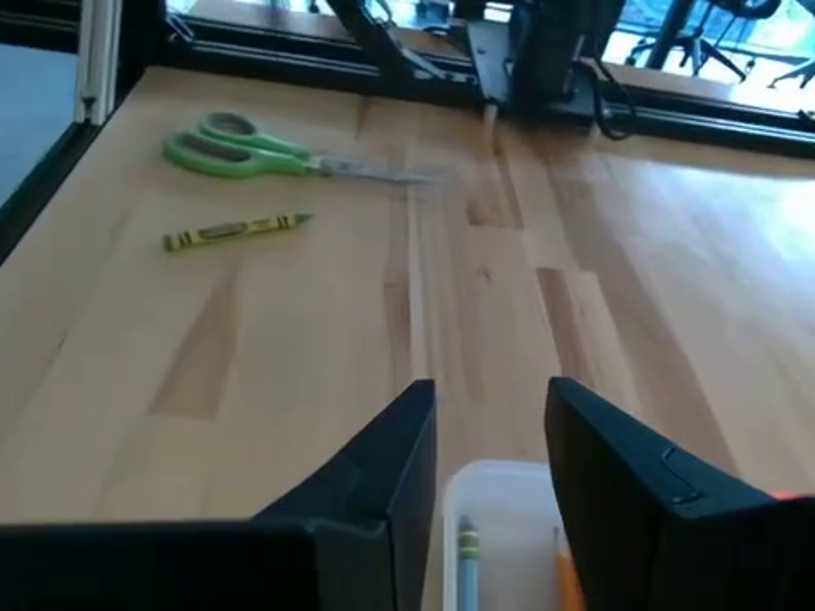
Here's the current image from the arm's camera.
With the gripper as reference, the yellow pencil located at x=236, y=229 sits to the left.
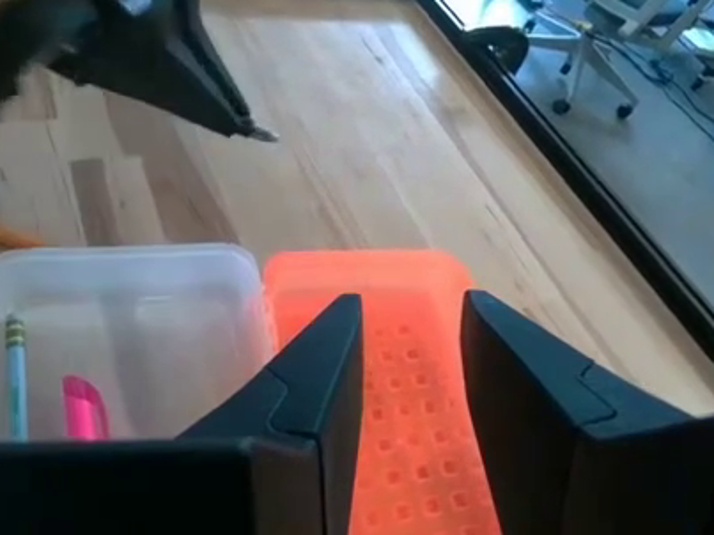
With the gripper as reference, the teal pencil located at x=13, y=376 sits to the left.
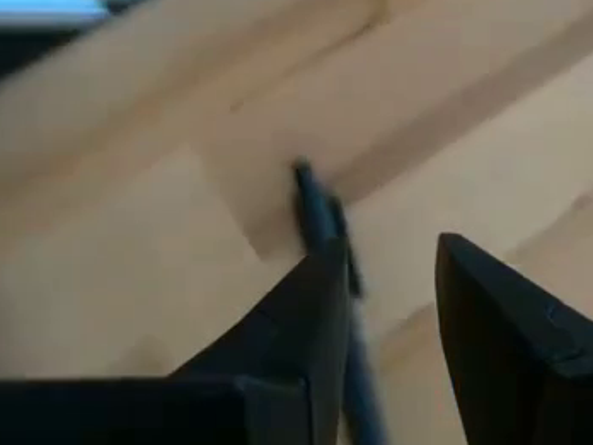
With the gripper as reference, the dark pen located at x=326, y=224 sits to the left.
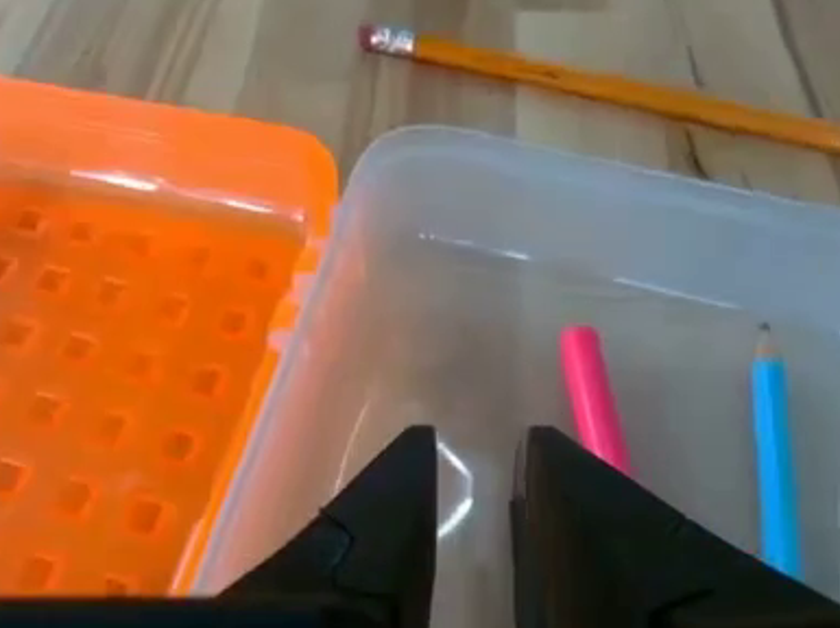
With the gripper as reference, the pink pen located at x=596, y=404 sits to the right.
